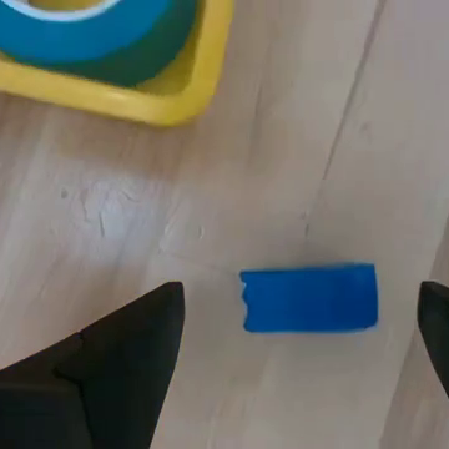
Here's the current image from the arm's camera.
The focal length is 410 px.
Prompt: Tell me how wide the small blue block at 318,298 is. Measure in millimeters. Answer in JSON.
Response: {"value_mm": 17}

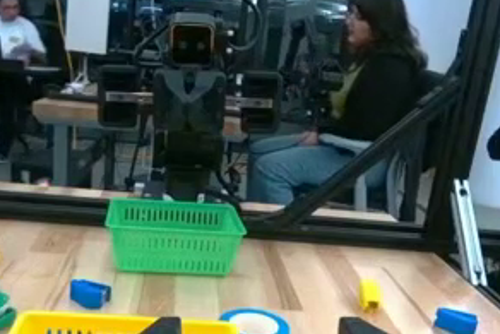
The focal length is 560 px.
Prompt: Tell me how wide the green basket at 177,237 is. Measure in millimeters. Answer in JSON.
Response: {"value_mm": 141}

